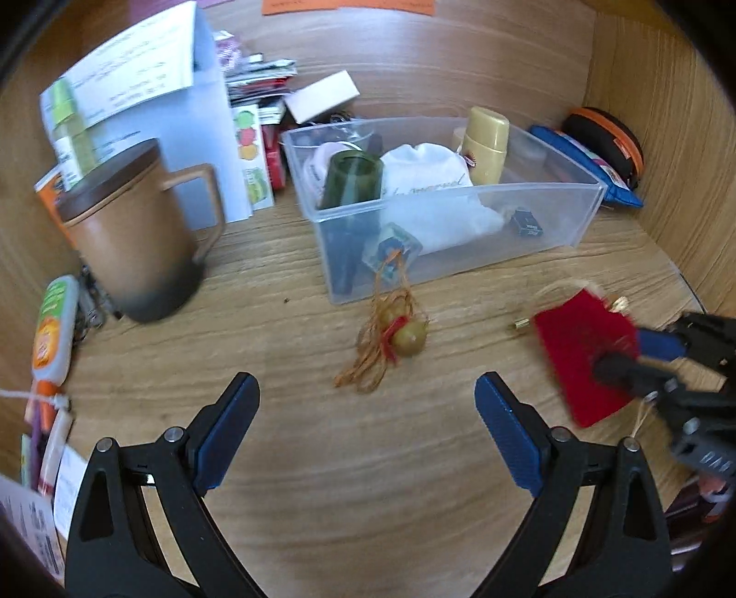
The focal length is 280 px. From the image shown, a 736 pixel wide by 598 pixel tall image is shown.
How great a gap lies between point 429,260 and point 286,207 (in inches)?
6.36

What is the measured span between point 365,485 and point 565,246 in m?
0.270

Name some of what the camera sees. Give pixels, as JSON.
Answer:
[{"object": "clear bin", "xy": [460, 216]}]

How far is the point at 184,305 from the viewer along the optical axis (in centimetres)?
18.2

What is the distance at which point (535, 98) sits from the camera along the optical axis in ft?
1.027

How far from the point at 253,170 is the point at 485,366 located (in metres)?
0.250

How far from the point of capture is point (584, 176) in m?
0.187

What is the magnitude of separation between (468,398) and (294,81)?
36.8 centimetres

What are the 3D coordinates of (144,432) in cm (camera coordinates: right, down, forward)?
(-13.7, 8.2, 11.8)

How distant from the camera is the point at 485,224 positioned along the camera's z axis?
6.56 inches

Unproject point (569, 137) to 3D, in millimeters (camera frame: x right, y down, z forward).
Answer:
(312, -250, 303)

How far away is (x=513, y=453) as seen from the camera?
0.237 ft

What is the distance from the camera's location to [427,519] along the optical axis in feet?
0.329

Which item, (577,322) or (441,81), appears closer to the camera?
(577,322)

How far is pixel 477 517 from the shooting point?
98 millimetres

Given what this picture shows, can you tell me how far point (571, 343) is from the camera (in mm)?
128

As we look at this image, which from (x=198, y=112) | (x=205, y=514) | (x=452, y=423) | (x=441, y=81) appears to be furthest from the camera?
(x=441, y=81)

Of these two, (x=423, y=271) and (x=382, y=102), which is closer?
(x=423, y=271)
